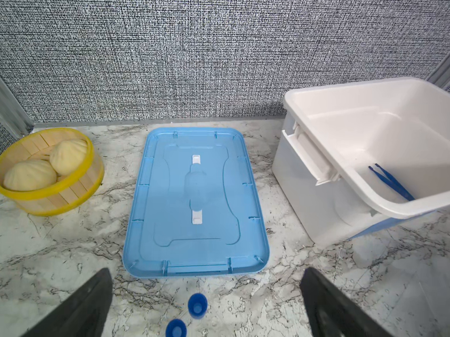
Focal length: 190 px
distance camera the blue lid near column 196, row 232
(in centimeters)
35.0 centimeters
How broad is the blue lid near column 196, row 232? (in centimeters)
24.9 centimeters
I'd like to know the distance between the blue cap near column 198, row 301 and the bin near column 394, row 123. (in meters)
0.553 meters
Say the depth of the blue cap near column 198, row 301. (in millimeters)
155 millimeters
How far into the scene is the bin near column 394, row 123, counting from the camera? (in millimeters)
437 millimeters
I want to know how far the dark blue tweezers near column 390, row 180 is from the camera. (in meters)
0.445 meters
